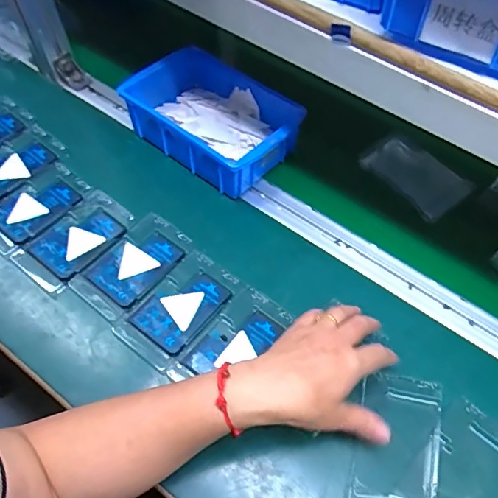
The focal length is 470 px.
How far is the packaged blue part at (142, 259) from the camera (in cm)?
51.3
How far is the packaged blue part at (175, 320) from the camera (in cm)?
49.5
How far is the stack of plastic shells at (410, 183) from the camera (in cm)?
60.1
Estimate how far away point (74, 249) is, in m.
0.525
